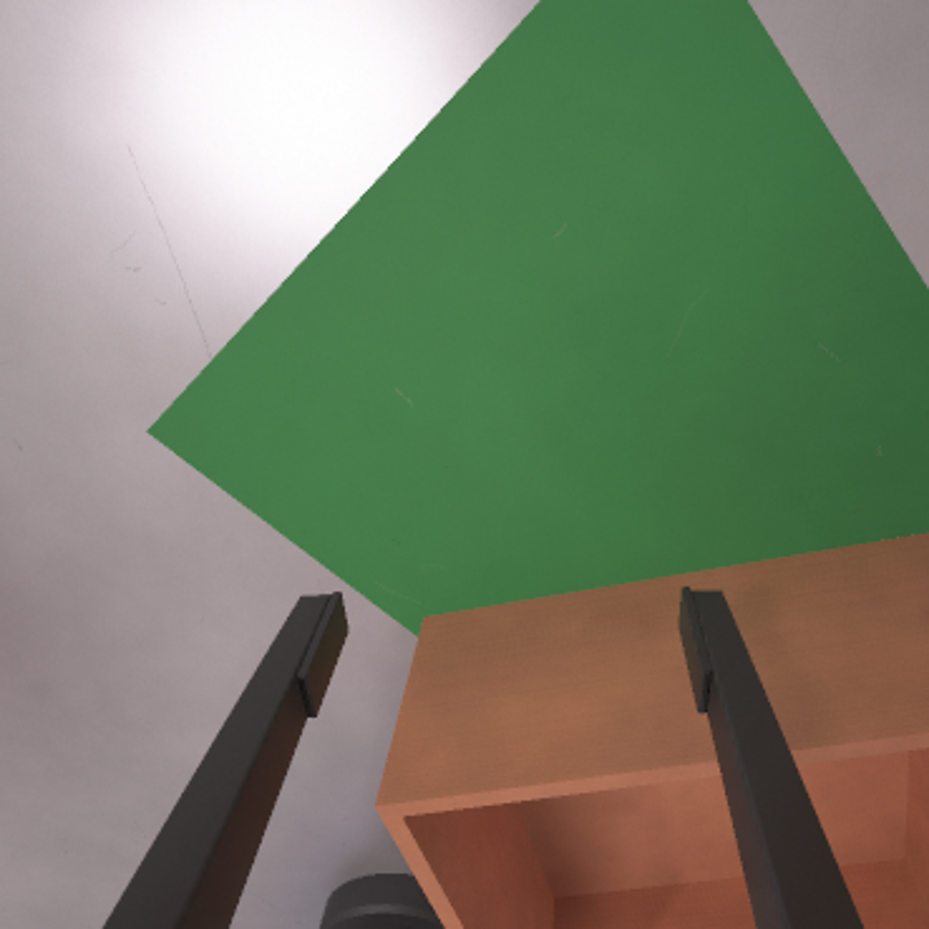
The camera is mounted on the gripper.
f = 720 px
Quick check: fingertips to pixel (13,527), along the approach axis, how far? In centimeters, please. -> Around 12.6 cm to go.
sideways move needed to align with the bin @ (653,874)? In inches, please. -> 2.4 in to the right to line up with the bin @ (653,874).
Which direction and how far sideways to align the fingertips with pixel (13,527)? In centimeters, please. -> Close to 20.4 cm to the left.
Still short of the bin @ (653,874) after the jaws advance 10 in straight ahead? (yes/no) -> No
